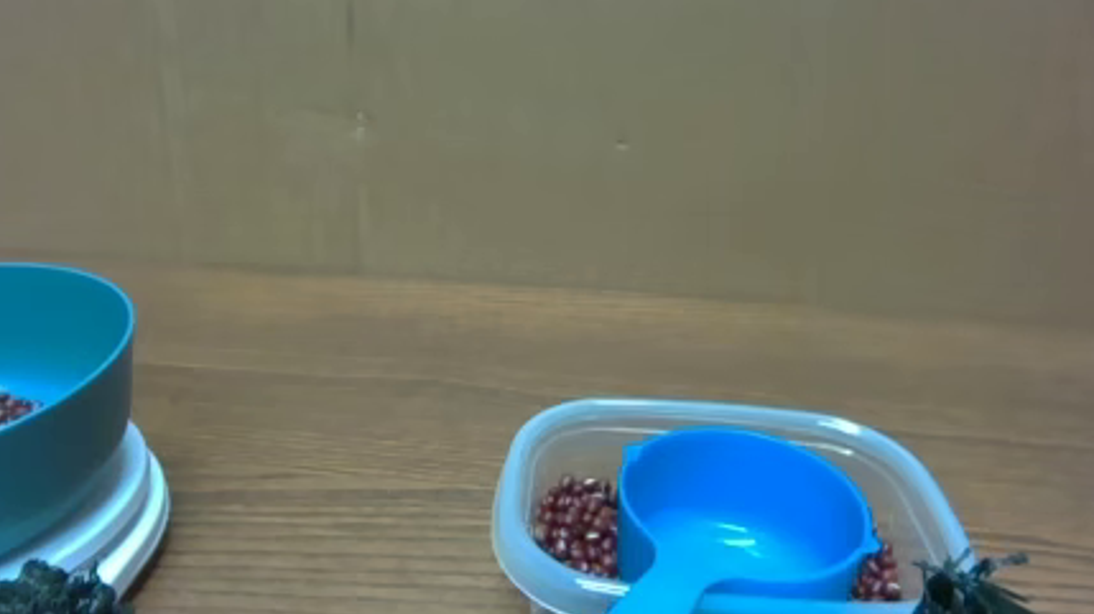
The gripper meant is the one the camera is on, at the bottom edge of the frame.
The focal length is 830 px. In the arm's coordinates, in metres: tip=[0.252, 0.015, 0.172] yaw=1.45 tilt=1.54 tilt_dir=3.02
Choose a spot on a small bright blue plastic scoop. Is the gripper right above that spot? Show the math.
Small bright blue plastic scoop: at (743, 513)
Spot straight below the gripper: below the image
Gap right in the image ~ 0.095 m
Gap up in the image ~ 0.191 m
Image right, in the arm's axes = (cos(yaw), sin(yaw)) = (cos(1.45), sin(1.45)) = (0.121, 0.993)
Image up, in the arm's axes = (-sin(yaw), cos(yaw)) = (-0.993, 0.121)
Move = gap right * image right + gap up * image up = 0.095 * (0.121, 0.993) + 0.191 * (-0.993, 0.121) = (-0.178, 0.117) m
Target = tip + move = (0.252, 0.015) + (-0.178, 0.117) = (0.074, 0.132) m
Distance to move = sqrt((-0.178)**2 + 0.117**2) = 0.213 m
Lined up (within 0.02 m)? 0.213 >= 0.02, so no
